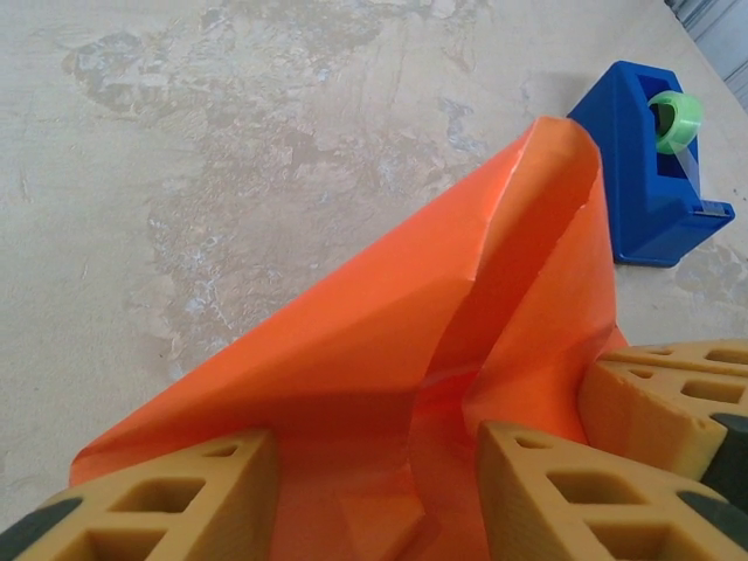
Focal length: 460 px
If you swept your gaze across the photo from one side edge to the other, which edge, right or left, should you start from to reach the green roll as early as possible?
right

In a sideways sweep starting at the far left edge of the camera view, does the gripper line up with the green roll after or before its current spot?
after

